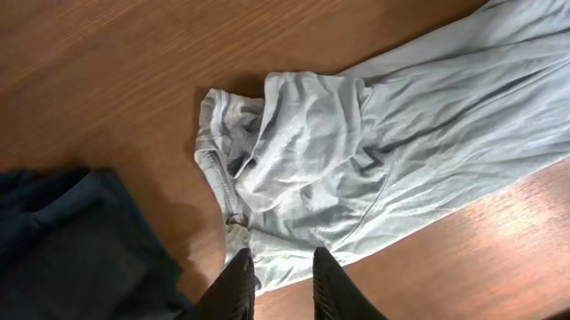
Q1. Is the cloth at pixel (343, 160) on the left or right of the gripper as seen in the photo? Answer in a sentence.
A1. Aligning the TCP with the cloth at pixel (343, 160) requires a shift to the right.

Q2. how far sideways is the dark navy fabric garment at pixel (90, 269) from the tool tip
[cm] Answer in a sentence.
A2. Measured left/right from the fingertips, the dark navy fabric garment sits 19.4 centimeters left.

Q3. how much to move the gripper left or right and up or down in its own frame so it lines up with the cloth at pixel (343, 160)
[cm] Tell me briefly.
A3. You'd move 6.3 centimeters right and 6.9 centimeters down.

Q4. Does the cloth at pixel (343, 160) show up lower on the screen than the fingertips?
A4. No.

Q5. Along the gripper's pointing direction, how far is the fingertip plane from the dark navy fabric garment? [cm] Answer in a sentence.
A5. To be level with the dark navy fabric garment, the gripper must still advance 13.6 centimeters.

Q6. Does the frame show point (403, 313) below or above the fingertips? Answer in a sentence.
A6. Point (403, 313) appears below the fingertips in the frame.

